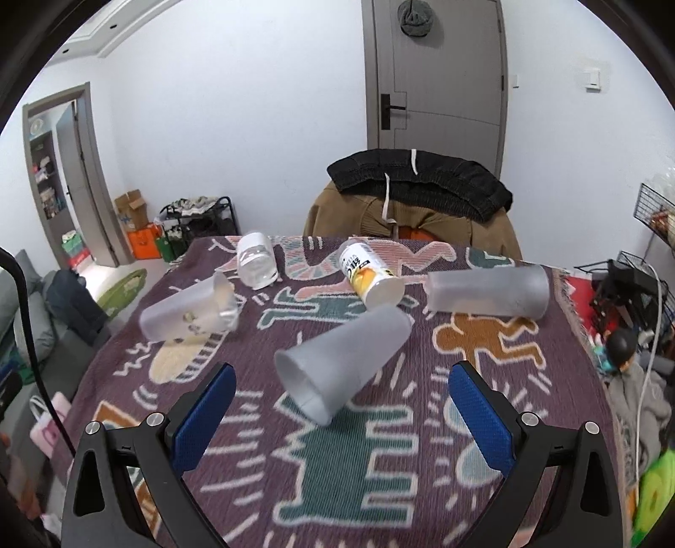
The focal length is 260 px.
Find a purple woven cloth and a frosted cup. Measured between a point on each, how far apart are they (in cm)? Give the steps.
Purple woven cloth: pixel (397, 472), depth ≈ 19.9 cm
Frosted cup: pixel (324, 372), depth ≈ 21.6 cm
Gap in the image plane ≈ 12.4 cm
Depth gap = 21.6 − 19.9 = 1.7 cm
Straight-line distance = √(gap in the image plane² + depth gap²) = √(12.4² + 1.7²) = 12.5 cm
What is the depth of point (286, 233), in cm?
190.6
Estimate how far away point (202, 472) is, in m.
0.192
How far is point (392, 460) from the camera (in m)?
0.210
